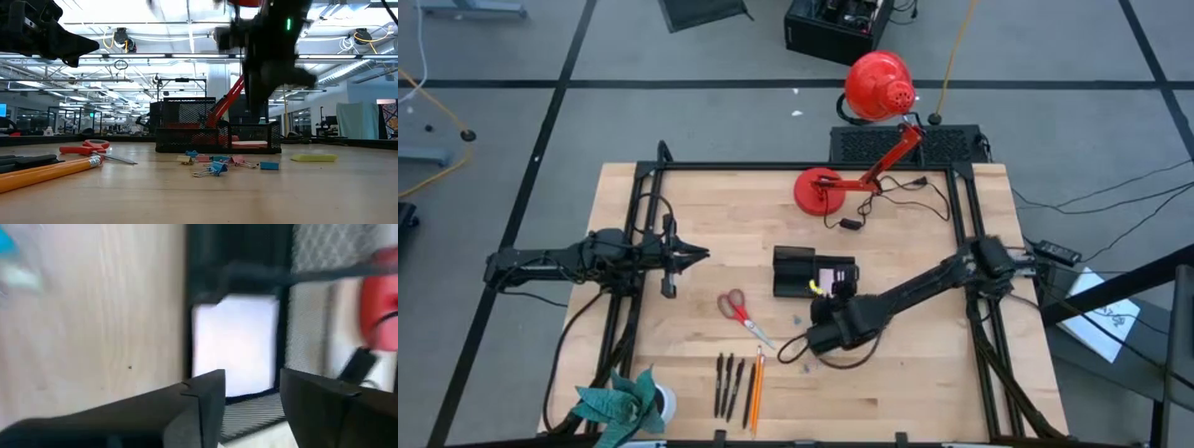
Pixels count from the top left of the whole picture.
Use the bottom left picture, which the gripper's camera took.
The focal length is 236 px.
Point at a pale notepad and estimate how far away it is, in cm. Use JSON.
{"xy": [235, 344], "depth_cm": 20.7}
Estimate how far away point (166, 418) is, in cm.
4.4
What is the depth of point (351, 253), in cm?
29.7
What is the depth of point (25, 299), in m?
0.122
